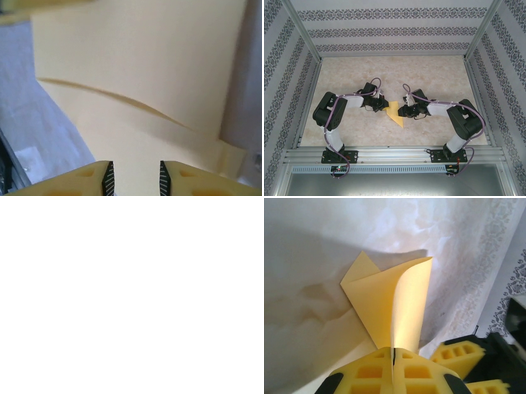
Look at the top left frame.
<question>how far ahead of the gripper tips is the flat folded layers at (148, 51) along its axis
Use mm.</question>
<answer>46 mm.</answer>
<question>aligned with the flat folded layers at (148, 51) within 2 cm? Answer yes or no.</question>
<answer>No.</answer>
